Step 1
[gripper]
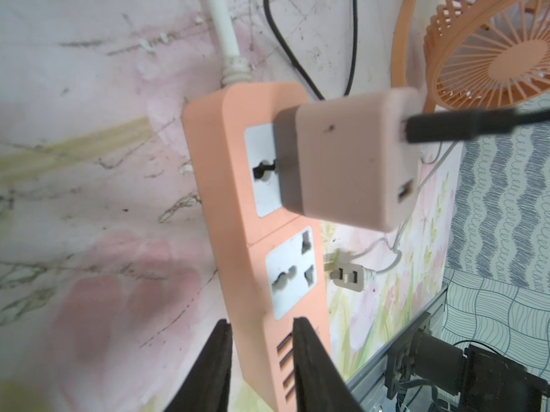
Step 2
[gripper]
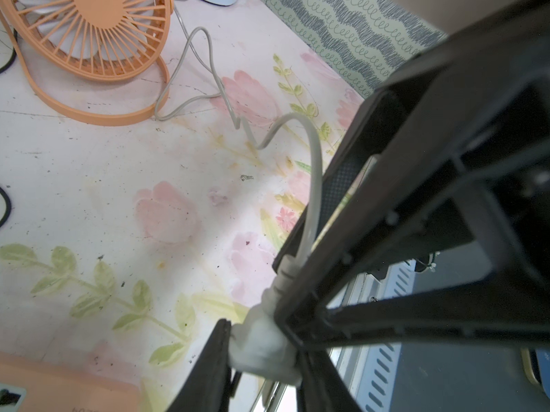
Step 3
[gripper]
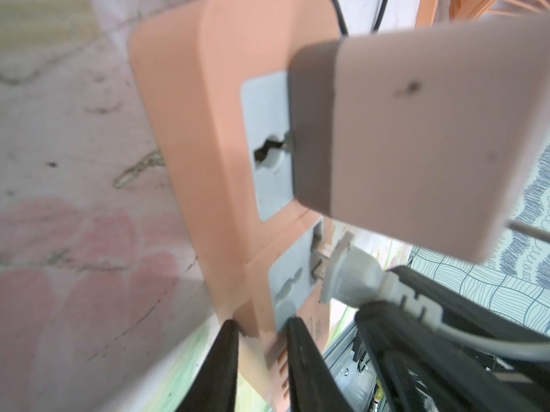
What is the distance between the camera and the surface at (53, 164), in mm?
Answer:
Roughly 49 millimetres.
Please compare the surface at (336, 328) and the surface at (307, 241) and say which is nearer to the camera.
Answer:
The surface at (307, 241).
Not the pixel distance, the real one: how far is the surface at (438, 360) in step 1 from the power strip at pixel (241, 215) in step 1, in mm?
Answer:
Roughly 420 millimetres.
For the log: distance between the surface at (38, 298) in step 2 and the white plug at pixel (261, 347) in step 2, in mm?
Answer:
Roughly 194 millimetres.
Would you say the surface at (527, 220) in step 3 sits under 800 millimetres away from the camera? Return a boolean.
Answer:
True
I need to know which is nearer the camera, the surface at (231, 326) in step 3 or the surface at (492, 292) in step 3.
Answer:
The surface at (231, 326) in step 3.
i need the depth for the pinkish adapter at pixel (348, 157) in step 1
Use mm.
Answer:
Roughly 72 millimetres.
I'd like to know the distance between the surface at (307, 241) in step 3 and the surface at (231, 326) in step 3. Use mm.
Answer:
Roughly 42 millimetres.
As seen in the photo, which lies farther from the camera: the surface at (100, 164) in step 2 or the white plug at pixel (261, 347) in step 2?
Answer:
The surface at (100, 164) in step 2.
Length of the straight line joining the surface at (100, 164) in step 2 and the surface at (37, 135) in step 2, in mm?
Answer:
Roughly 58 millimetres.
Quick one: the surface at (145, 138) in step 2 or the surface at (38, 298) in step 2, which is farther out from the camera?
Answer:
The surface at (145, 138) in step 2.
